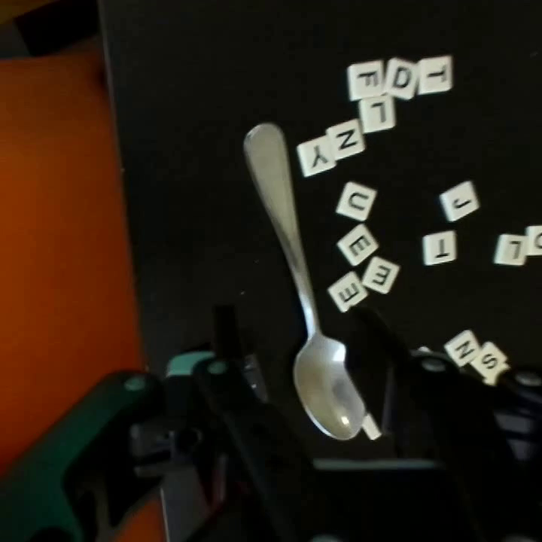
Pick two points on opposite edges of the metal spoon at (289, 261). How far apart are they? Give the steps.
Physical span ≈ 19.5 cm
Edge pixels: (250, 131), (343, 440)
Span in the image = sqrt((343 - 250)^2 + (440 - 131)^2) = 323 px
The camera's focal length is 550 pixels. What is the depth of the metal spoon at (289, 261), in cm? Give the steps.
Depth = focal length * physical span / span in the image = 550 * 19.5 / 323 = 33.2 cm
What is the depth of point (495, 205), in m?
0.345
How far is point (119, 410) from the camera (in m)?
0.109
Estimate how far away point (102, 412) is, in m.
0.109
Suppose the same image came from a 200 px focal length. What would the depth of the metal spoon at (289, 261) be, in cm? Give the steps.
Depth = focal length * physical span / span in the image = 200 * 19.5 / 323 = 12.1 cm
